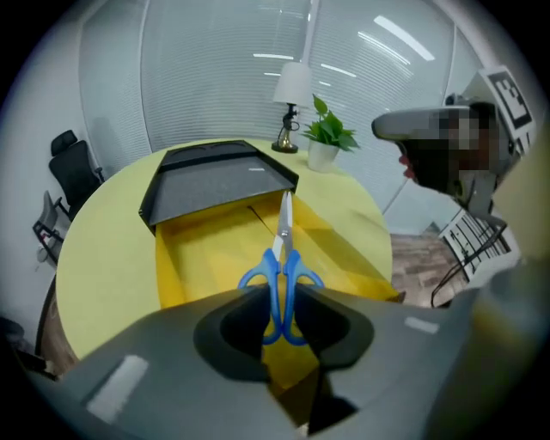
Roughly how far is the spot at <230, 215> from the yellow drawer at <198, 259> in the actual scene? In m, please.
approximately 0.086 m
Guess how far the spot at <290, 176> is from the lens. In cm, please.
approximately 19.6 cm
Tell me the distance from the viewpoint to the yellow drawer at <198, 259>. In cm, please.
approximately 15.4 cm
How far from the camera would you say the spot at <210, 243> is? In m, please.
approximately 0.173 m
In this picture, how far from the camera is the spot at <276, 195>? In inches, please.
approximately 7.8 in
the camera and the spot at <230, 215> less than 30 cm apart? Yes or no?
yes
